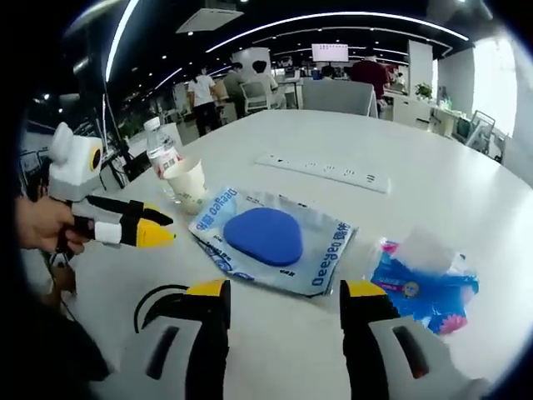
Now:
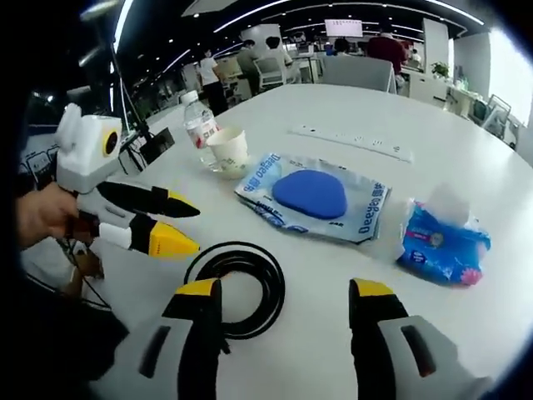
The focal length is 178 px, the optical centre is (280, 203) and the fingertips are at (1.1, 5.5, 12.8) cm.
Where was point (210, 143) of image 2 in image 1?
[166, 176]
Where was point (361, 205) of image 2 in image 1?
[319, 250]
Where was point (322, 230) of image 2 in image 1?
[270, 279]
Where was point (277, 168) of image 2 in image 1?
[233, 205]
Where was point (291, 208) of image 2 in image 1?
[241, 251]
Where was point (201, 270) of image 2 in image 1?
[148, 312]
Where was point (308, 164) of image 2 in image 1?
[266, 201]
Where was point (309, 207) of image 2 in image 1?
[259, 251]
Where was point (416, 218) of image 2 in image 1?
[384, 268]
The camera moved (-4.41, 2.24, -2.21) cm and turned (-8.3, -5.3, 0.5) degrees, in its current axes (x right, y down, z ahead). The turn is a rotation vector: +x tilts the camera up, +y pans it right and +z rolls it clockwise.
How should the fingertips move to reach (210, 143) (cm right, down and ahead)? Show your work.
Same point in image 1: (166, 176)
Lens distortion: too large to triangulate
Depth: about 28.9 cm
Right of the camera: about -12.7 cm
Down from the camera: about -10.8 cm
From the fingertips = (right, down, depth) - fingertips = (-12.7, -10.8, 28.9) - (1.1, 5.5, 12.8) = (-13.8, -16.3, 16.1) cm
Between the fingers? no
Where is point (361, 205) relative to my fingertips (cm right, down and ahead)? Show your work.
Same point in image 1: (319, 250)
Lens distortion: too large to triangulate
Depth: about 21.9 cm
Right of the camera: about 10.8 cm
Down from the camera: about 0.2 cm
From the fingertips = (right, down, depth) - fingertips = (10.8, 0.2, 21.9) - (1.1, 5.5, 12.8) = (9.7, -5.3, 9.1) cm
Between the fingers? no
